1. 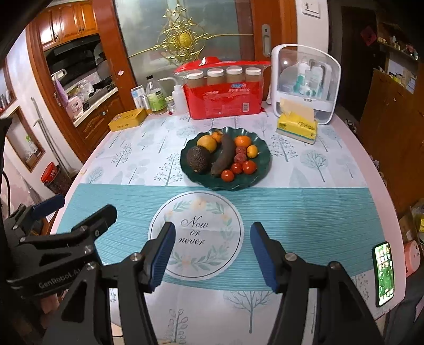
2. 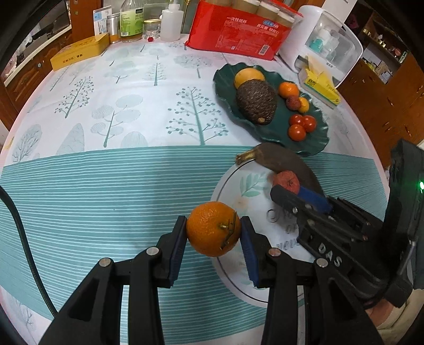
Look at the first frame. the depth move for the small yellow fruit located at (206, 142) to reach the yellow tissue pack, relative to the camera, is farther
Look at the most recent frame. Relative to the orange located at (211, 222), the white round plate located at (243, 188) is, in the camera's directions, 3.8 cm to the right, 1.6 cm up and 9.2 cm forward.
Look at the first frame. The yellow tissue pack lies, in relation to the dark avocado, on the left side of it in the image.
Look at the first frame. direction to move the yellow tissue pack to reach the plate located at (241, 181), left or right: right
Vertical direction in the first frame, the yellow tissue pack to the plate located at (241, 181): down.
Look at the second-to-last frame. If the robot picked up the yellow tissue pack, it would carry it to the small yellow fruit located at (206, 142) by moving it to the right in the frame.
